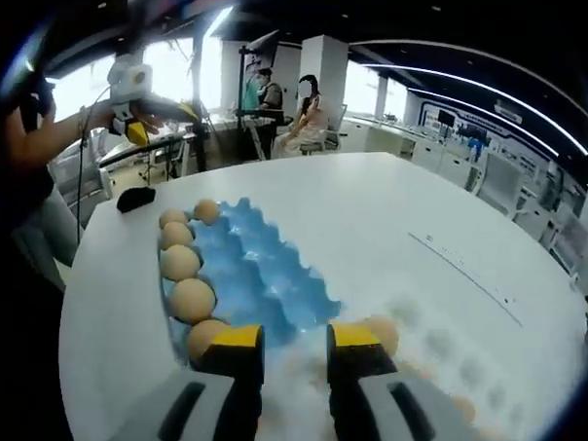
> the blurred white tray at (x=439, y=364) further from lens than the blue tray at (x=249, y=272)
No
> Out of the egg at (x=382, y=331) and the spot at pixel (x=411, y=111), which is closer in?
The egg at (x=382, y=331)
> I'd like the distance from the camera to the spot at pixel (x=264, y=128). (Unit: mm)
2050 millimetres
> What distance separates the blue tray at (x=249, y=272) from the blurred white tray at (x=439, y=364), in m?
0.201 metres
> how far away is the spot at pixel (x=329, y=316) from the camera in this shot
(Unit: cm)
15.8 centimetres
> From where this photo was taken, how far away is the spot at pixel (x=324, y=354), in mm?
125 millimetres
